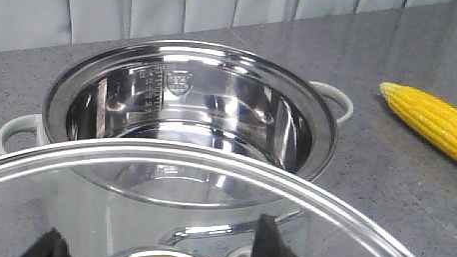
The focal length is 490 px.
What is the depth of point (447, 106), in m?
0.599
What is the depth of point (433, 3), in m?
1.003
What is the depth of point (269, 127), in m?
0.463
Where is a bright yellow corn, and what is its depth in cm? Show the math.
Location: (452, 130)
Edges: (427, 139), (450, 105)
Size in the image = sqrt((450 - 427)**2 + (139 - 105)**2) = 41 px
Actual size ~ 4.9 cm
Depth = focal length * actual size / size in the image = 490 * 4.9 / 41 = 58.6 cm
